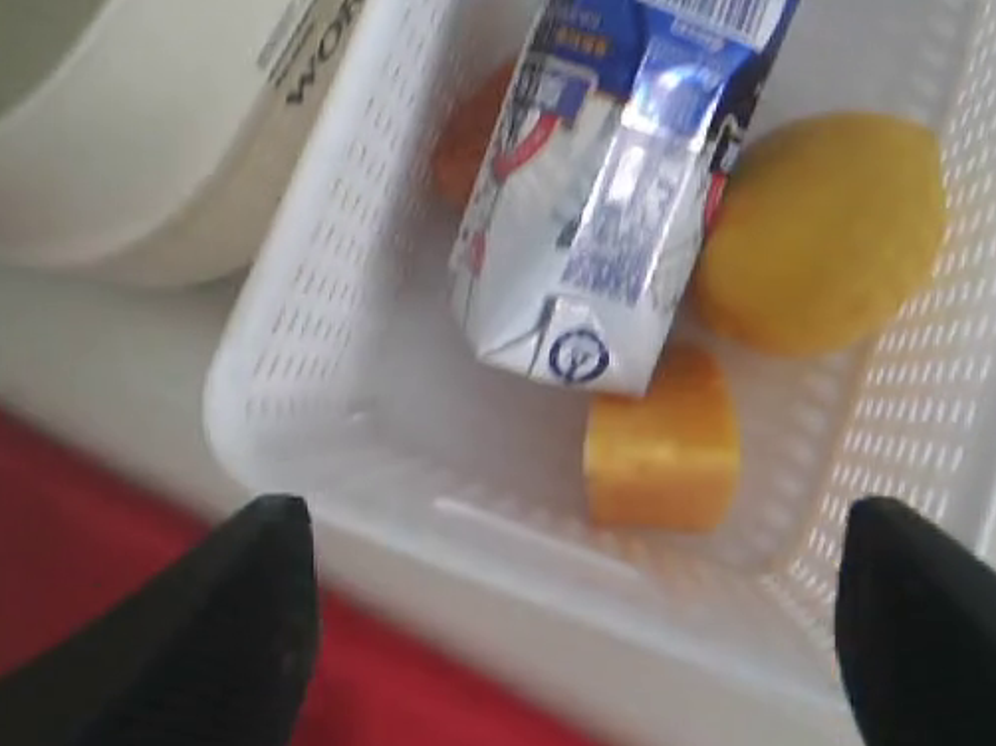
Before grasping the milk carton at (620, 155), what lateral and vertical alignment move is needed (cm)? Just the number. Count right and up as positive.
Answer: (+0.9, +2.9)
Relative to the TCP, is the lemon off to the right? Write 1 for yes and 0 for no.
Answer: 1
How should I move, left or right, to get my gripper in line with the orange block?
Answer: right
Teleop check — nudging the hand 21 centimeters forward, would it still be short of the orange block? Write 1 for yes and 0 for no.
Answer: 0
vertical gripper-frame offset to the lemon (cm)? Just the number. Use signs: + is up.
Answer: +0.8
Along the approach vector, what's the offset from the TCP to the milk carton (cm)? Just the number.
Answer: 10.4
